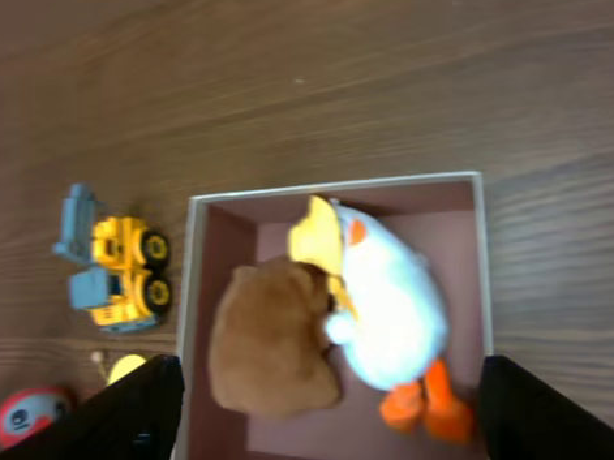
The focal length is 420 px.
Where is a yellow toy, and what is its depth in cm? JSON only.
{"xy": [120, 289], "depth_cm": 36.5}
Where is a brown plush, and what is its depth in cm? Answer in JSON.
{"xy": [273, 377], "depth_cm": 27.5}
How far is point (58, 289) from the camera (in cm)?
45.3
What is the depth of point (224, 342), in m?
0.283
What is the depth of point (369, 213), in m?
0.330
